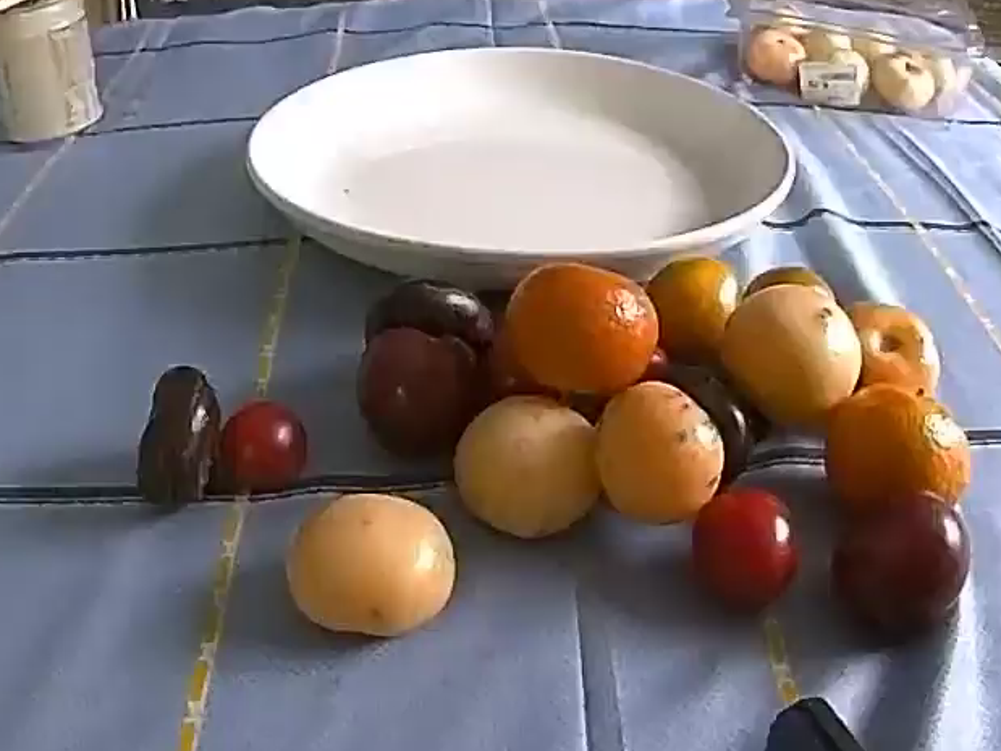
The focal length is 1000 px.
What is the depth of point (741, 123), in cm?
45.9
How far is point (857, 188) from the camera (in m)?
0.466
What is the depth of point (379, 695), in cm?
25.2
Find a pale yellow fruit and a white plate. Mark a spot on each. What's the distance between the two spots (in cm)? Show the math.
Pale yellow fruit: pixel (519, 463), depth ≈ 28.1 cm
White plate: pixel (439, 164), depth ≈ 48.7 cm
Offset across the image ≈ 14.3 cm
Depth offset = 48.7 - 28.1 = 20.6 cm
Total distance = √(offset across the image² + depth offset²) = √(14.3² + 20.6²) = 25.1 cm
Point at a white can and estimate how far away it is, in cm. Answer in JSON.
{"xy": [34, 33], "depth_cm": 52.7}
